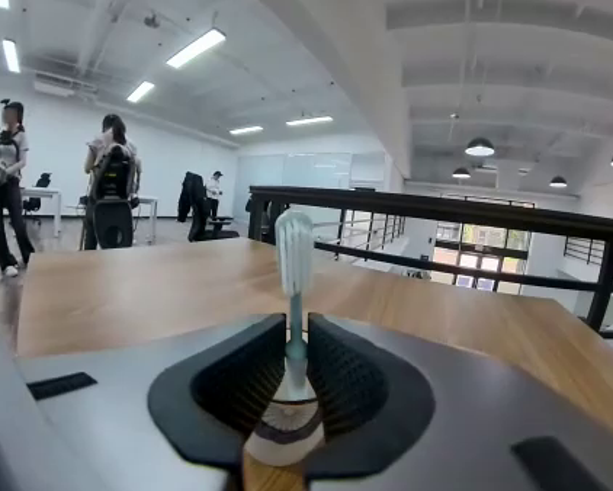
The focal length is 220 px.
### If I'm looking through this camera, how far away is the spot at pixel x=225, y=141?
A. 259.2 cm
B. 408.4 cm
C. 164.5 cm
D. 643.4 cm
D

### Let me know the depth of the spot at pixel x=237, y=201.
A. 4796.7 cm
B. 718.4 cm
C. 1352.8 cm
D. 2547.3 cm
B

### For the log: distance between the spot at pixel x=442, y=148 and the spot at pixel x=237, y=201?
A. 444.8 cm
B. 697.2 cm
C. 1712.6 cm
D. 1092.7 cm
B

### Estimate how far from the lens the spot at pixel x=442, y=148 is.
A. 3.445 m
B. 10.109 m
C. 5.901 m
C

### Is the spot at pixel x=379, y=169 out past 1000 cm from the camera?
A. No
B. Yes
A

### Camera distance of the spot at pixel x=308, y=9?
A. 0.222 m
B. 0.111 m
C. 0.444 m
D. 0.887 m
D

